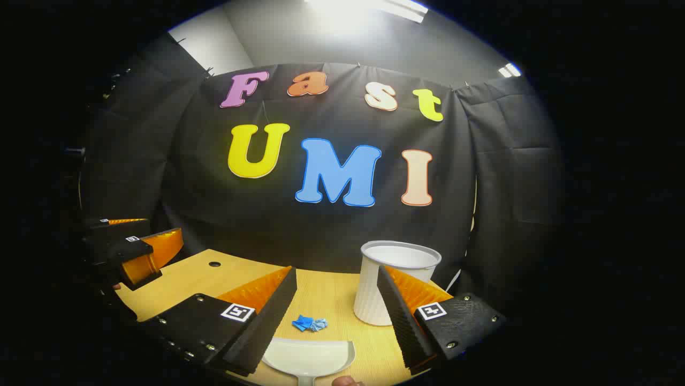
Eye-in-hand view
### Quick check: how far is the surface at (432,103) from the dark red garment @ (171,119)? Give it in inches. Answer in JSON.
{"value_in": null}

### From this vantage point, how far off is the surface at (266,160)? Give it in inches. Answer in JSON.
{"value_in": 24.6}

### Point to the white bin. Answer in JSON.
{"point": [372, 295]}

